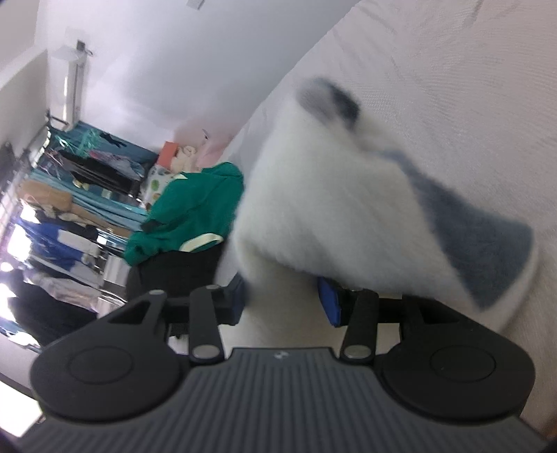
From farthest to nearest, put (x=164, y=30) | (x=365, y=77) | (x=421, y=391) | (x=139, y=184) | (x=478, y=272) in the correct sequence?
(x=139, y=184), (x=164, y=30), (x=365, y=77), (x=478, y=272), (x=421, y=391)

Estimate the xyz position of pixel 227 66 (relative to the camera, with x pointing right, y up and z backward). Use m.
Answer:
(-0.376, 1.017, -1.485)

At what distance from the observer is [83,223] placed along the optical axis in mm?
1218

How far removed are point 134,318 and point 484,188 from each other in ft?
0.784

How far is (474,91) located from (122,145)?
7.462ft

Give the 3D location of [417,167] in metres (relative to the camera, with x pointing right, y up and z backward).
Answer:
(0.132, 0.049, -0.227)

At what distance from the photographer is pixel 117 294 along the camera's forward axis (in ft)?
4.933

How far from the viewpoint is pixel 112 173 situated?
5.082 feet

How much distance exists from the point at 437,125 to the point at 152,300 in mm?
277

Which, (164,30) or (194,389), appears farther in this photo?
(164,30)

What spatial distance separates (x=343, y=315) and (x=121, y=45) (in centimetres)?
205.9

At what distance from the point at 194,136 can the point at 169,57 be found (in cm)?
72.7

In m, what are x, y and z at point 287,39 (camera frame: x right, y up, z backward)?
(0.020, 1.108, -1.329)

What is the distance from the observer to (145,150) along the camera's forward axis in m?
2.052

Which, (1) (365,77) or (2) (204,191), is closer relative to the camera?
(1) (365,77)

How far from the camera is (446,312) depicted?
0.070 meters

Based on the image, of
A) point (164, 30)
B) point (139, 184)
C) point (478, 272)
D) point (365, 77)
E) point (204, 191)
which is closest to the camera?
point (478, 272)

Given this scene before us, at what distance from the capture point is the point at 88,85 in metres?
1.443

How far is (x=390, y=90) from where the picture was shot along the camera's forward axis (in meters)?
0.294

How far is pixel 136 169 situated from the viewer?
1.720 metres

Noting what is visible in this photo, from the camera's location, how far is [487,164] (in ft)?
0.530

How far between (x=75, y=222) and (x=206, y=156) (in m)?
1.043

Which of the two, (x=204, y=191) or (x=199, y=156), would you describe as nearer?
(x=204, y=191)
